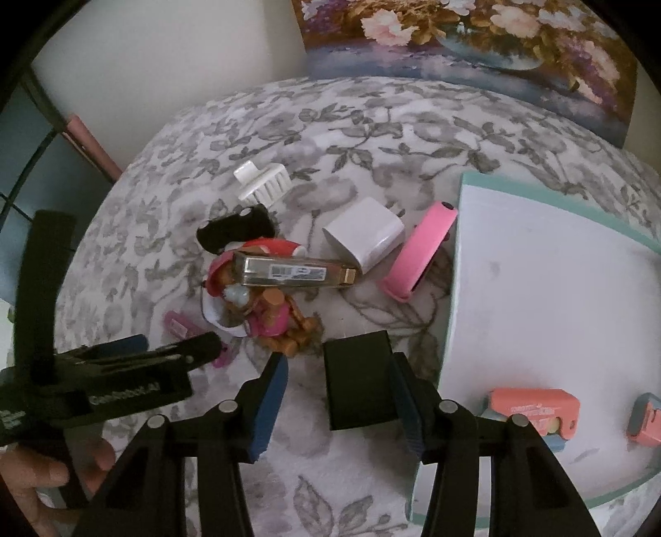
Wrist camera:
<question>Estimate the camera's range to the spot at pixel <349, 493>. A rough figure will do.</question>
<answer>5 in</answer>
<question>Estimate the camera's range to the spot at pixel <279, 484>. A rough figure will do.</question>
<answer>5 in</answer>
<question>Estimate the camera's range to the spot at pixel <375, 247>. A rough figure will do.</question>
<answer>6 in</answer>
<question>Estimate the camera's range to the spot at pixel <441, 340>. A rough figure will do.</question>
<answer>6 in</answer>
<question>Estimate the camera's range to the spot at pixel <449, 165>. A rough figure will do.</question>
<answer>8 in</answer>
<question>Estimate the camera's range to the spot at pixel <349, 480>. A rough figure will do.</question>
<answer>5 in</answer>
